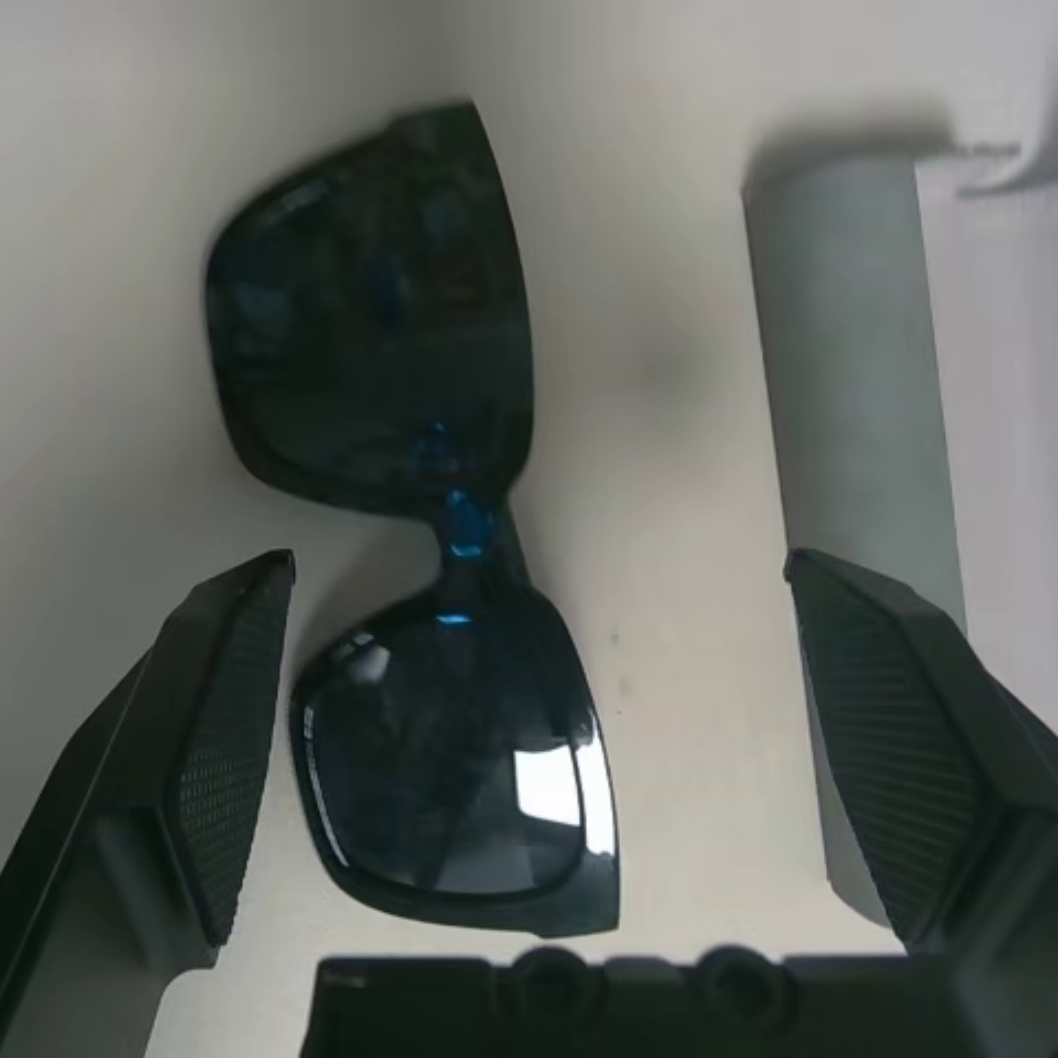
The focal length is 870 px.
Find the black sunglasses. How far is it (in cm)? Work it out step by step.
Location: (417, 510)
Edge pixels: (338, 150), (474, 927)
Size in pixels = sqrt((474 - 338)**2 + (927 - 150)**2) = 789 px
Physical size ~ 14.5 cm
Distance from the camera = focal length * physical size / size in pixels = 870 * 14.5 / 789 = 16.0 cm
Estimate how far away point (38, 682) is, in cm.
14.9
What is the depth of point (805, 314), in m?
0.181
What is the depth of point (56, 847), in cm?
7.9
